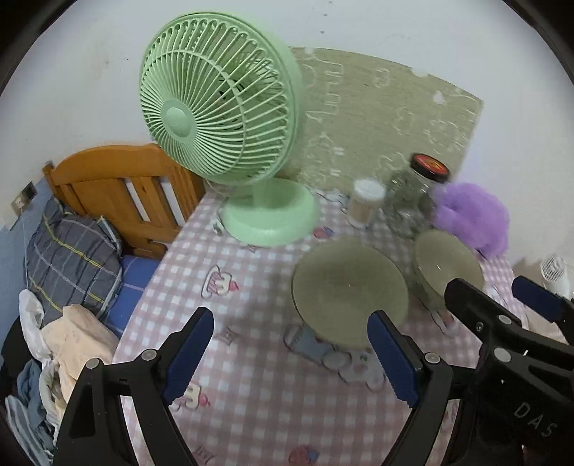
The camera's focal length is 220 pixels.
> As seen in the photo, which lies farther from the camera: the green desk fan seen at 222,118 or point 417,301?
point 417,301
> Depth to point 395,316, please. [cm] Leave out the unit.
20.0
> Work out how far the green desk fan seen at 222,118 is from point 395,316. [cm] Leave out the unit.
24.4
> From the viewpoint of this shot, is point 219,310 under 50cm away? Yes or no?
Yes.
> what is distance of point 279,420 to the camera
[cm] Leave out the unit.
18.4
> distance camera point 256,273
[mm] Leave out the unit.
307
